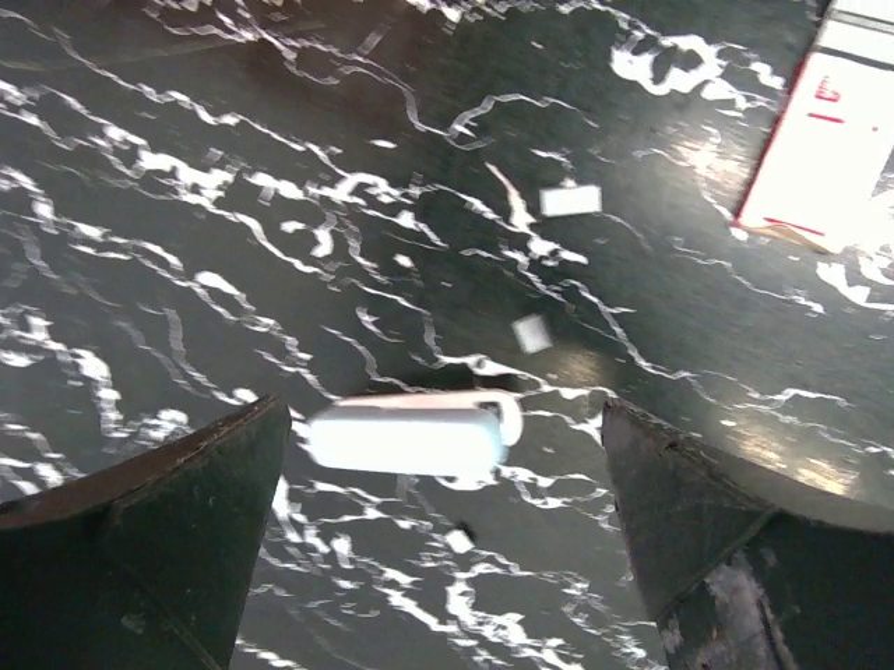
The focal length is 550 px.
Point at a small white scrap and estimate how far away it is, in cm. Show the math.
Pixel: (560, 201)
Endpoints: (541, 203), (601, 198)
Apparent size = √((601 − 541)² + (203 − 198)²) = 60 px
Physical size ≈ 2.7 cm
Distance = focal length × physical size / apparent size = 550 × 2.7 / 60 = 24.8 cm
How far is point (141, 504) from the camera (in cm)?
7.9
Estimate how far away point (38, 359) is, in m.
0.385
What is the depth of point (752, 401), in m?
0.248
